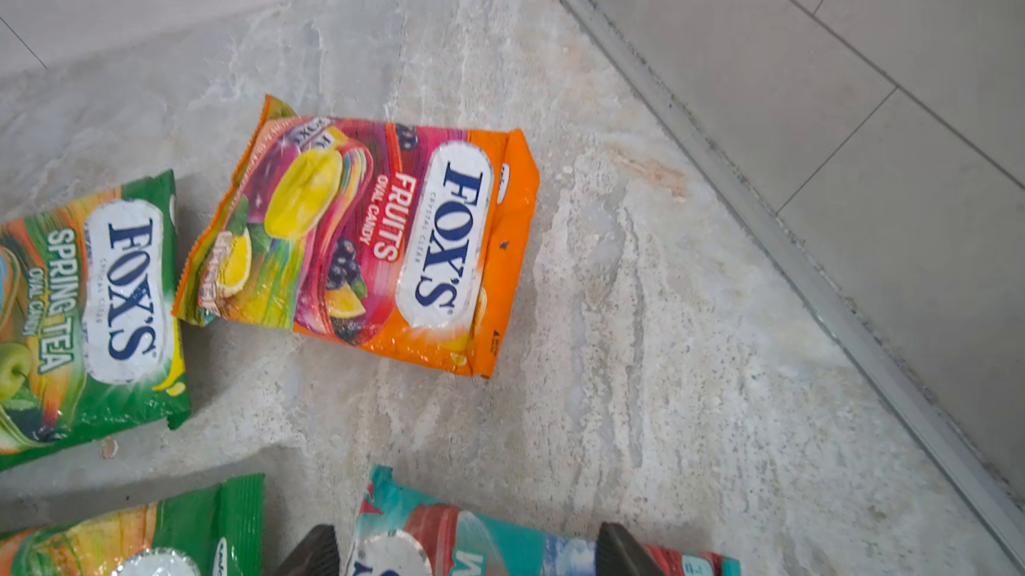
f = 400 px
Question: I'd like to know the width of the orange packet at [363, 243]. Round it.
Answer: around 16 cm

